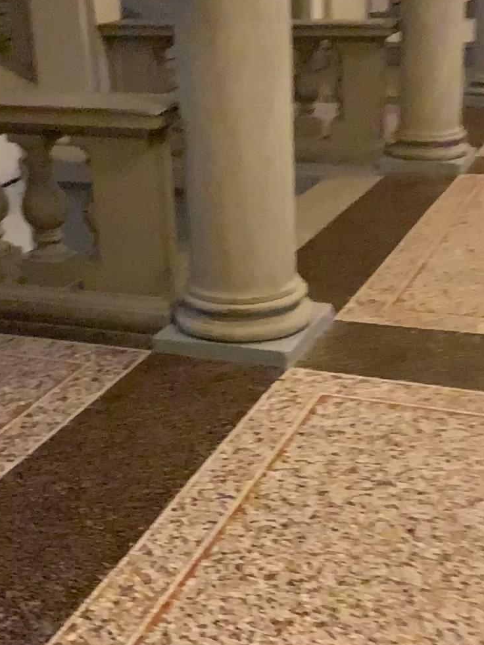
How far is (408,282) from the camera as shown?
445 cm

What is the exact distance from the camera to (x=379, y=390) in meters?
3.44

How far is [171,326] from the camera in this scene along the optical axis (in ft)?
12.9

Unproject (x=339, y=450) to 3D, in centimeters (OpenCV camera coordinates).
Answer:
(29, 37, 307)

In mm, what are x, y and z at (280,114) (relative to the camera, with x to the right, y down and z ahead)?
(131, -710, 3615)

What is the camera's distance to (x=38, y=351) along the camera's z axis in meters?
3.91

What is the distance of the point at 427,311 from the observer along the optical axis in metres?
4.11

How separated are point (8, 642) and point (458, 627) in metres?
0.98

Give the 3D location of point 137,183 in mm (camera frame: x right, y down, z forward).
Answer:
(-387, -512, 3911)

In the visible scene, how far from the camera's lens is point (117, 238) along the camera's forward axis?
3.99 metres

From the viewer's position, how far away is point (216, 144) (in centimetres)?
357

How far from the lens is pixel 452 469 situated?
2.93m

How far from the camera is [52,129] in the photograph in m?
4.00

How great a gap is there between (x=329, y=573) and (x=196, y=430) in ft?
2.83
